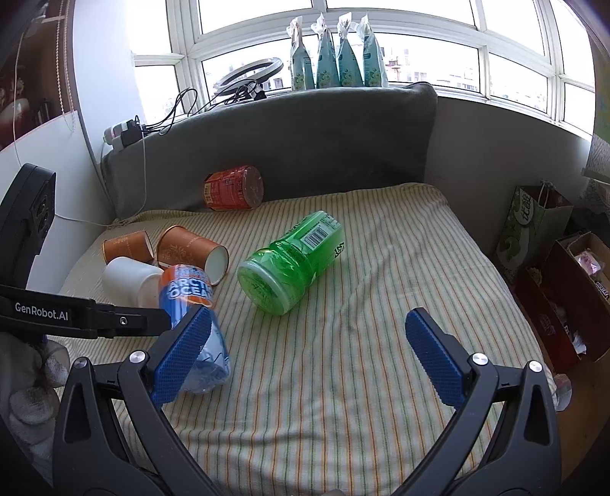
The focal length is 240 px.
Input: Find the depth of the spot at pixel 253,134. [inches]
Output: roughly 16.2 inches
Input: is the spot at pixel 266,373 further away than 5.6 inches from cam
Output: yes
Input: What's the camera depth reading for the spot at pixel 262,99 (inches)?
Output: roughly 15.2 inches
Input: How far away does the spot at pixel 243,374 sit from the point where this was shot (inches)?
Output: roughly 7.3 inches
